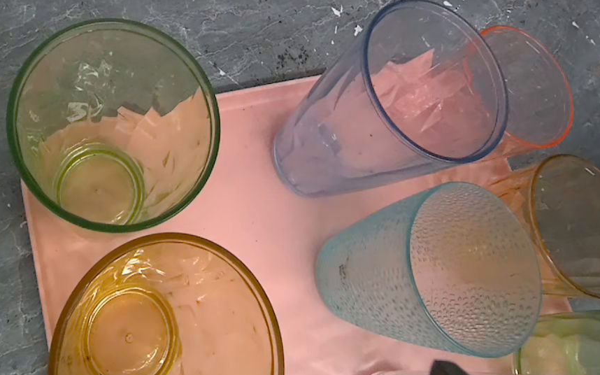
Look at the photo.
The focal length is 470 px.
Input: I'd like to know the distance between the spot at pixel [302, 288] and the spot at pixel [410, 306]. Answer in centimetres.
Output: 10.7 cm
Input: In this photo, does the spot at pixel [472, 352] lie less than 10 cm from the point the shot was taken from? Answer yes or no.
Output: No
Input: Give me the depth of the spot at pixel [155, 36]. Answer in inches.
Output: 7.3 in
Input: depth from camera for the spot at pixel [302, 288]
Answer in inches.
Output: 13.7 in
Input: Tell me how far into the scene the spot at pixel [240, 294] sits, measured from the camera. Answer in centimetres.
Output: 19.5 cm
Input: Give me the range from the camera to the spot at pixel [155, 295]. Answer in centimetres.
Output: 28.9 cm
